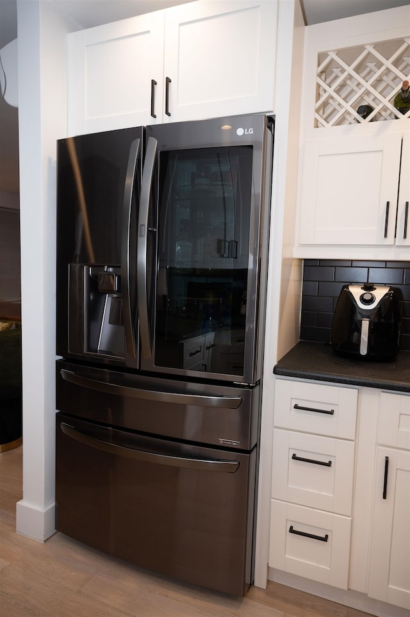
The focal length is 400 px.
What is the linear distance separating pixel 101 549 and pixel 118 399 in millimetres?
712

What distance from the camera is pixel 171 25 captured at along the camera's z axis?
165 centimetres

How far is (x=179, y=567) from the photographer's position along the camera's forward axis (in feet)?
5.38

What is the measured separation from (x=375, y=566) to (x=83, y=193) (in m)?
1.89

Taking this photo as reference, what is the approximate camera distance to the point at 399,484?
57.2 inches

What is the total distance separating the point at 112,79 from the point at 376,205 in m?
1.28

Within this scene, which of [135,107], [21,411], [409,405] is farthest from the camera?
[21,411]

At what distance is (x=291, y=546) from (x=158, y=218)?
1.43 metres

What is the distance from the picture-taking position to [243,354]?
4.94 ft

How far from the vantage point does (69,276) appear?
1.79 m

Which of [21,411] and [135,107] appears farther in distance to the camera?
[21,411]

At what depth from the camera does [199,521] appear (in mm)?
1593

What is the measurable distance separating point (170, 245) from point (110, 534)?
1.30 m

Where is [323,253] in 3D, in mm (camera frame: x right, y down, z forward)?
(533, -247, 1784)

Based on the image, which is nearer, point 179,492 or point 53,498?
point 179,492

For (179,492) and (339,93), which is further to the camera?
(339,93)

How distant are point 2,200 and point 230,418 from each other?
23.2 ft

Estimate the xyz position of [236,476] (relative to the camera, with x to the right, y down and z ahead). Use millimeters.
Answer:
(123, 649, 1538)

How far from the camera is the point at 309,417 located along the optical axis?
156 centimetres

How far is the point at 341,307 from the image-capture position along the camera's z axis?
5.85 ft

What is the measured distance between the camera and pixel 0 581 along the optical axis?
1.68m

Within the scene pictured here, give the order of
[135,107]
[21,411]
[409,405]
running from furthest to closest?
[21,411] > [135,107] > [409,405]

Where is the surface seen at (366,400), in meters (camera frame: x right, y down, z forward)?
(0.61, 0.35, 1.49)
